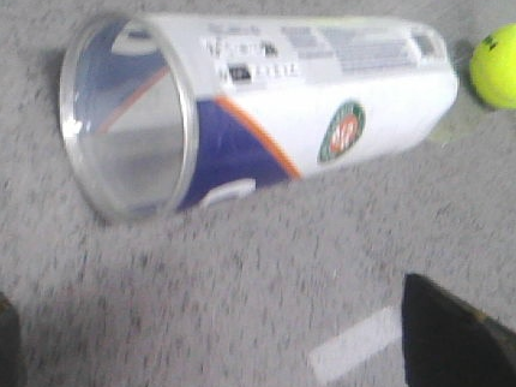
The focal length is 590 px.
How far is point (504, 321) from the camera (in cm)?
38.4
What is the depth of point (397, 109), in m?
0.275
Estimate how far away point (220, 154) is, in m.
0.199
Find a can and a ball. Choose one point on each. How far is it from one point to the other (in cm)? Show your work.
Can: at (190, 111), depth ≈ 18.6 cm
Ball: at (515, 69), depth ≈ 45.4 cm
Offset across the image ≈ 24.9 cm
Depth offset = 45.4 - 18.6 = 26.8 cm
Distance = sqrt(offset across the image^2 + depth offset^2) = sqrt(24.9^2 + 26.8^2) = 36.6 cm
